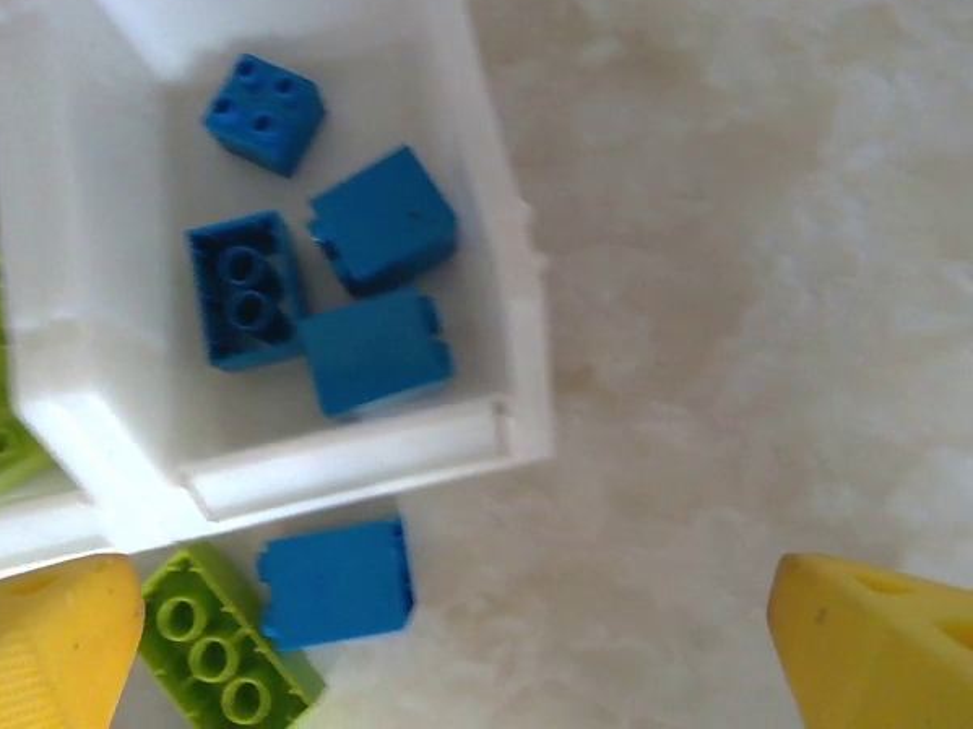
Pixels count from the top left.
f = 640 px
If an object sitting exactly at the photo's centre swapped places with the loose blue brick located at [335, 583], which way would the loose blue brick located at [335, 583] move, left or right?
Answer: right
Would you disagree or agree with calling it a mistake to say the lime brick located at [228, 655] is right of the gripper from the camera's view?
Answer: agree
If I widen the canvas only on the side where the lime brick located at [228, 655] lies relative to the gripper, do I extend the right or left edge?
Answer: left
